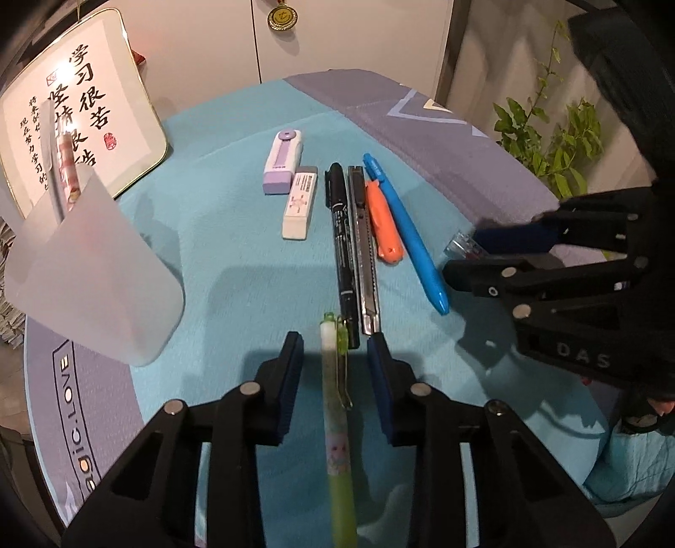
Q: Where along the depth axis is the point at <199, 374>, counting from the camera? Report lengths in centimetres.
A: I'd estimate 11.5 centimetres.
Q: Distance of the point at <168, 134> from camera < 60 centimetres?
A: Yes
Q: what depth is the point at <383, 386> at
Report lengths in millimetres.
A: 83 millimetres or so.
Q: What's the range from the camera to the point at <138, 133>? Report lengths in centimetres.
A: Maybe 17.5 centimetres.
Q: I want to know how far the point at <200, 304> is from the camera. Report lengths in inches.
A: Close to 5.3 inches.
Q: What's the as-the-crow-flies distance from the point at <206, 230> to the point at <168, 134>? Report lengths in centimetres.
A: roughly 21.2 centimetres
